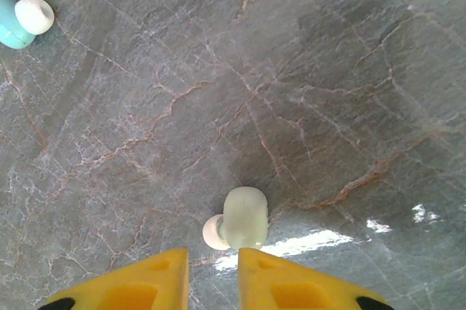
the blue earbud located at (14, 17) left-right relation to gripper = left
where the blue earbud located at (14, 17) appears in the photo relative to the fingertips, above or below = above
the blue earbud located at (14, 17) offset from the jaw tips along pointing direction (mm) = 50
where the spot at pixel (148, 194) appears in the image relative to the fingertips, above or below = above
